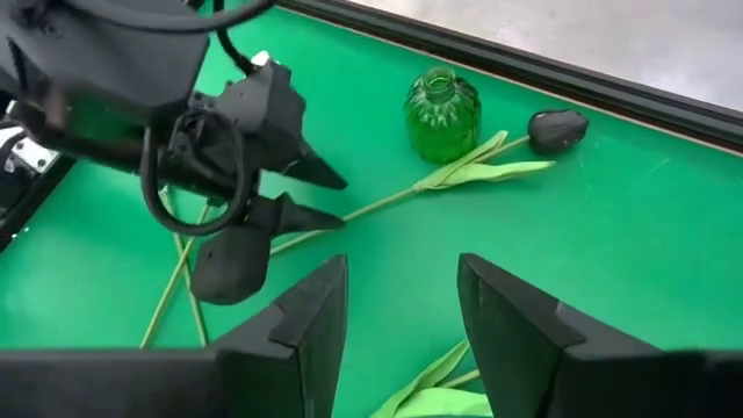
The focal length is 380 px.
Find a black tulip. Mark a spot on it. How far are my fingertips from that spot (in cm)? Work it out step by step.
Where the fingertips would meet: pixel (406, 269), depth: about 10.9 cm
Black tulip: pixel (557, 128), depth: about 30.6 cm
Ahead = object depth - fingertip depth = 30.6 - 10.9 = 19.7 cm
Right of the fingertips: about 14.3 cm
Down from the fingertips: about -8.2 cm
Straight-line distance = sqrt(ahead^2 + right^2 + down^2) = sqrt(19.7^2 + 14.3^2 + (-8.2)^2) = 25.7 cm
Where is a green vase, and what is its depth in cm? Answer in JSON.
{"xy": [441, 113], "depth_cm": 30.4}
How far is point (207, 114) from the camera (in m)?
0.239
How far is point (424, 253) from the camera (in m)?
0.327
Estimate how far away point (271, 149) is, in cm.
24.4
